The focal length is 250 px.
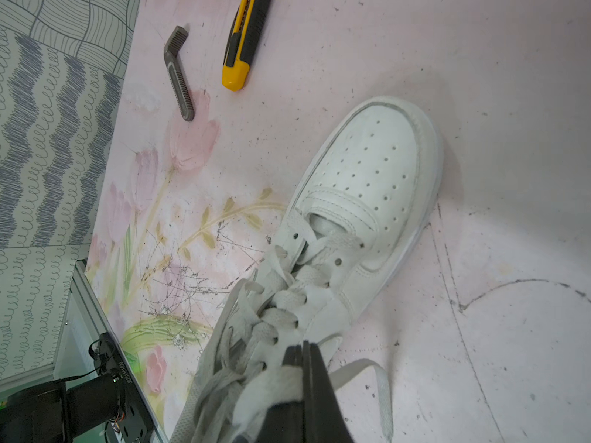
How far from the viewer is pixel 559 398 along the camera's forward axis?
13.6 centimetres

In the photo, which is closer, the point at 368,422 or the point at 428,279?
the point at 428,279

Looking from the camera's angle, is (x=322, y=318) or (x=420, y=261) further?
(x=420, y=261)

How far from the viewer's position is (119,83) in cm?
49.6

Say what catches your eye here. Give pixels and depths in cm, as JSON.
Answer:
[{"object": "grey L-shaped key", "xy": [178, 72], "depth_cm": 34.1}, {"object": "yellow utility knife", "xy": [242, 41], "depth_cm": 25.7}]

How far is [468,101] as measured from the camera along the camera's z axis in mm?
160

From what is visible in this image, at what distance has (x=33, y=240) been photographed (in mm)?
503

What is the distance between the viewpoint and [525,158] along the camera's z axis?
0.144 m

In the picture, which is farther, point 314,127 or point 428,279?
point 314,127

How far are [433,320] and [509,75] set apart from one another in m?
0.153

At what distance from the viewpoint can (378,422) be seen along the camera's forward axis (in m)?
0.191

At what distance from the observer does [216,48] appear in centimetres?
30.8

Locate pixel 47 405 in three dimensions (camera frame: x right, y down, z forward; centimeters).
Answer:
(-33.1, 22.8, 34.0)

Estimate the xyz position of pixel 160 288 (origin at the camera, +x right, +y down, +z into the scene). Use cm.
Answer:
(-19.9, 9.2, 37.2)

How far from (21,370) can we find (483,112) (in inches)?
37.92

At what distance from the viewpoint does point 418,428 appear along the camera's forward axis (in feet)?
0.576

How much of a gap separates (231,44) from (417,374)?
12.93 inches

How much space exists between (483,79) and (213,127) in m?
0.272
